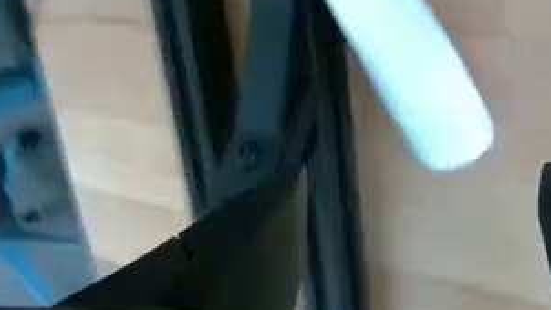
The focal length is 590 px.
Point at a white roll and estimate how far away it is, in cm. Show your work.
Pixel: (398, 70)
Edge pixels: (361, 68), (440, 22)
Apparent size = √((440 − 361)² + (68 − 22)²) = 91 px
Real size ≈ 2.8 cm
Depth = focal length × real size ÷ apparent size = 590 × 2.8 ÷ 91 = 18.2 cm
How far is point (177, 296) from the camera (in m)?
0.060
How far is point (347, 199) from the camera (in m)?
0.221
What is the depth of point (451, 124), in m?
0.178
